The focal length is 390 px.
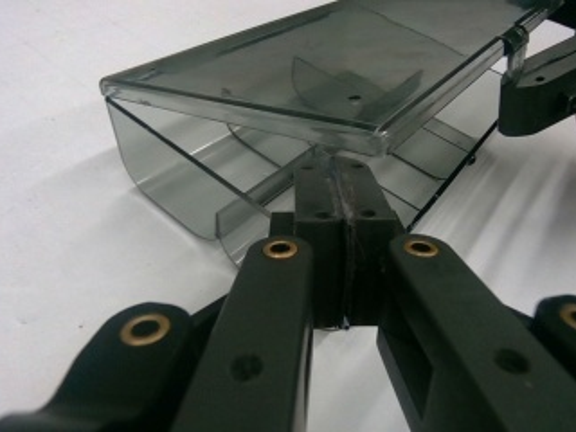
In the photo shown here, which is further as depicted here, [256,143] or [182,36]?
[182,36]

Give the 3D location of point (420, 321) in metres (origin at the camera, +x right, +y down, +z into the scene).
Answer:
(0.022, 0.017, 0.062)

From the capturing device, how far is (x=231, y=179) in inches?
7.85

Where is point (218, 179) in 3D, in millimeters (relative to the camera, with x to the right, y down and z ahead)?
(-23, -13, 135)

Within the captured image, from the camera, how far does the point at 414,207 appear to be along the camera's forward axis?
20.1cm

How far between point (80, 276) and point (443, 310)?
0.466ft

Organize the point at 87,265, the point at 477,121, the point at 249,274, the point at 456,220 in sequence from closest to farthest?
the point at 249,274 < the point at 87,265 < the point at 456,220 < the point at 477,121

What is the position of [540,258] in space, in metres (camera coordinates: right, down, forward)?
(0.129, 0.022, 0.192)

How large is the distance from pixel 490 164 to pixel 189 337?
23.3cm

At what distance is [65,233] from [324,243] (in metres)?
0.131

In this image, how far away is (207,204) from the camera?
0.150m

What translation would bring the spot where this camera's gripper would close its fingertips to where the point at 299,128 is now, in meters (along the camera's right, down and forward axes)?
(-0.007, -0.022, 0.013)

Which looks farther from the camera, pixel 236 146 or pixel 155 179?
pixel 236 146

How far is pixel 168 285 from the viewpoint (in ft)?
0.514

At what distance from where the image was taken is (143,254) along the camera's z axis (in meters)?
0.165

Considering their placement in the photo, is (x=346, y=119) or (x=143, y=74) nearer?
(x=346, y=119)

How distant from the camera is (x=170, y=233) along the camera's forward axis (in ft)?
0.570

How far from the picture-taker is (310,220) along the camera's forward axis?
0.084 meters

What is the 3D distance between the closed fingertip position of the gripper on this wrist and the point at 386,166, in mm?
125

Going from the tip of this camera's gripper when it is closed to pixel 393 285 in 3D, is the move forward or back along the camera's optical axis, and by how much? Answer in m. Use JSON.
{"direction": "back", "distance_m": 0.034}

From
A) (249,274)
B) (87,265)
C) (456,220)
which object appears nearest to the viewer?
(249,274)

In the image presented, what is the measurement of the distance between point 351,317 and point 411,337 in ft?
0.056

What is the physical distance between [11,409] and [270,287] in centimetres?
11.0

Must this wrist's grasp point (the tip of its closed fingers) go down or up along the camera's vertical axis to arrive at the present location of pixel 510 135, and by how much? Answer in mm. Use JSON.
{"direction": "up", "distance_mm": 27}

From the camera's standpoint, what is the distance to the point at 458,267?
7.0cm

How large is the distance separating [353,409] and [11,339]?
119mm

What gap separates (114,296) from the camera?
151 millimetres
